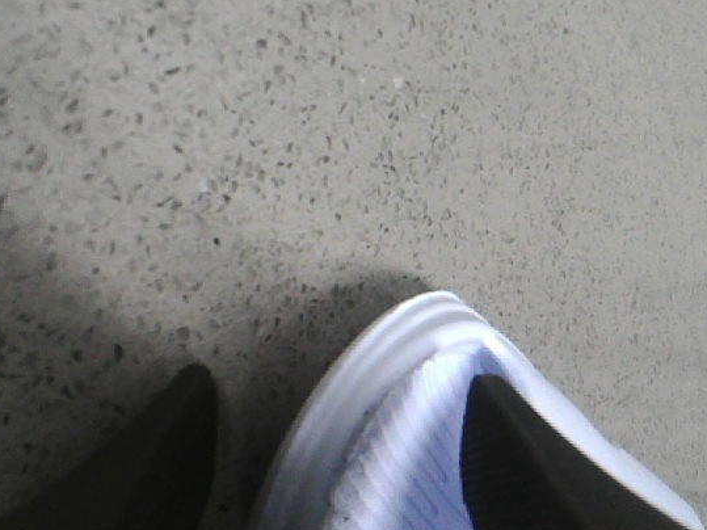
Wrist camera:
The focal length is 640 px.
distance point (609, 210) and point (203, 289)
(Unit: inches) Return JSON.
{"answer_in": 7.8}
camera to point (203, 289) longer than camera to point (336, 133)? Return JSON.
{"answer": false}
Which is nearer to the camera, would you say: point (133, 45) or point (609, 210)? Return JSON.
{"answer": "point (133, 45)"}
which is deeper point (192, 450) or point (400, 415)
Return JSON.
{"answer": "point (400, 415)"}
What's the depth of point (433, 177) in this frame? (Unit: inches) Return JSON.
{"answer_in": 7.2}
